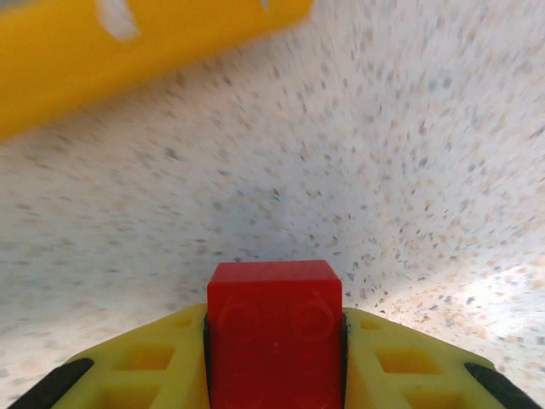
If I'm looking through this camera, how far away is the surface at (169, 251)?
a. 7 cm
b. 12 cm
b
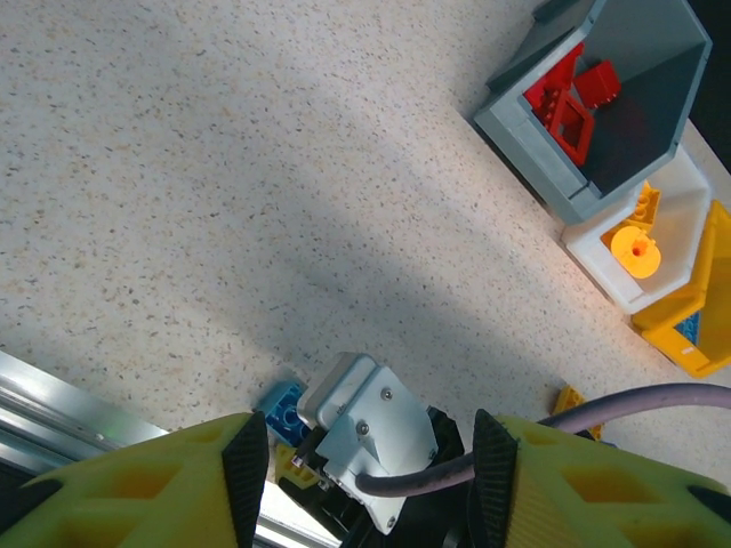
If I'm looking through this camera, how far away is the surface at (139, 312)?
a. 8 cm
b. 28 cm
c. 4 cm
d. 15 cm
b
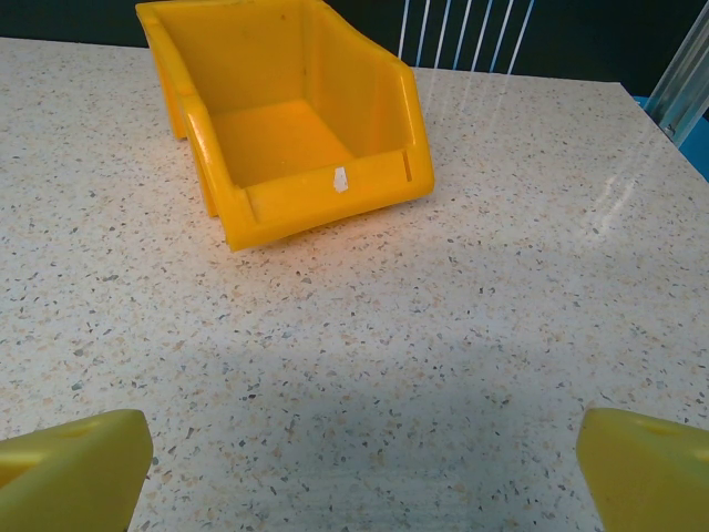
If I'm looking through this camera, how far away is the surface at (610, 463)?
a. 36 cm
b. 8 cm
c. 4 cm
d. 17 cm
b
